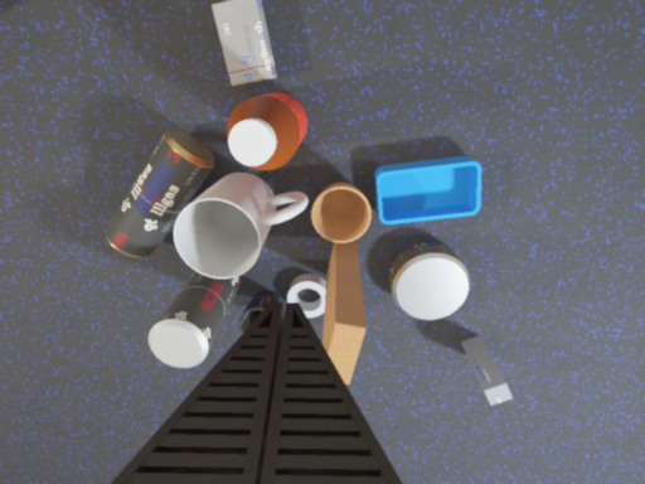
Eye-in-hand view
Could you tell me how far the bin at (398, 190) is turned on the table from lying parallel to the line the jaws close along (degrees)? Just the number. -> 8
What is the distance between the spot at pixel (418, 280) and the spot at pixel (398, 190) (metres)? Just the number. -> 0.10
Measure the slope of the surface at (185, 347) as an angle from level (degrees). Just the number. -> 0
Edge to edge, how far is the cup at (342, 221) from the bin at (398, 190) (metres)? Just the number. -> 0.01
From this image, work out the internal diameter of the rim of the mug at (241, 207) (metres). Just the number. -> 0.07
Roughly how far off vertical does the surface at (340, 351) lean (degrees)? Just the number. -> 90
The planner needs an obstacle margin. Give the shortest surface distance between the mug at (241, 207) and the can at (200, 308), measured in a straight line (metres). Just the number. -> 0.03
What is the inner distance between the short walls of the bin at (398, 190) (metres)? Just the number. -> 0.09
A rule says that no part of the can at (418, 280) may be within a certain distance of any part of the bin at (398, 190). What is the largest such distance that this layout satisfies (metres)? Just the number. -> 0.04
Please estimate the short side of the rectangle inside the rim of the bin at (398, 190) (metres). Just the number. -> 0.05
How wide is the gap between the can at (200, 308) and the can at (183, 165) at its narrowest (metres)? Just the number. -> 0.05
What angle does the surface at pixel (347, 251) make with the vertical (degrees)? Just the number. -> 0
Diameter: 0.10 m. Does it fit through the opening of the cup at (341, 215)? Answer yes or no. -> no
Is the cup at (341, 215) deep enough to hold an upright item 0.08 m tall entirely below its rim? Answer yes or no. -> no
